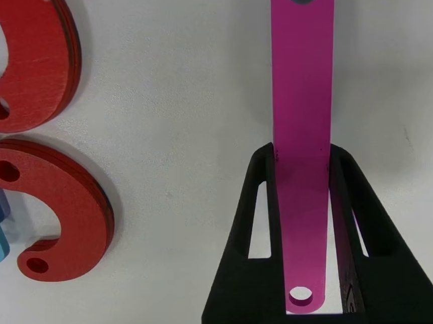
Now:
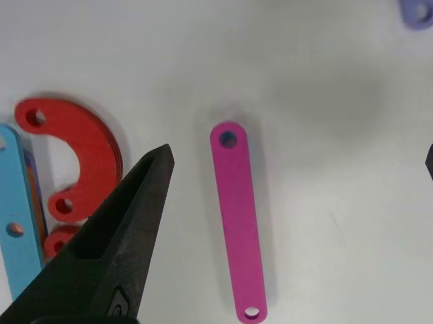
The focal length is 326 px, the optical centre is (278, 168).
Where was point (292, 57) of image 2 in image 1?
out of view
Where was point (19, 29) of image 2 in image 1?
out of view
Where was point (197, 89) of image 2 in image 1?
out of view
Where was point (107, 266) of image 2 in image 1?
on the gripper
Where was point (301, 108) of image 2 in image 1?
out of view
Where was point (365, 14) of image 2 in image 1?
out of view
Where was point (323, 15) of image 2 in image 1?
out of view
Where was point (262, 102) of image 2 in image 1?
out of view
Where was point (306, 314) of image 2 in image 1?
hidden
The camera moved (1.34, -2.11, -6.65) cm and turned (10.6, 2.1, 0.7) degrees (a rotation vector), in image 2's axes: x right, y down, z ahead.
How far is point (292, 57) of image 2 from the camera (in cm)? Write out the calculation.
In image 1: out of view, so can't triangulate
Estimated depth ≈ 17.5 cm
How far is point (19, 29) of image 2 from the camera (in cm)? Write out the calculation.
In image 1: out of view, so can't triangulate
Estimated depth ≈ 16.6 cm
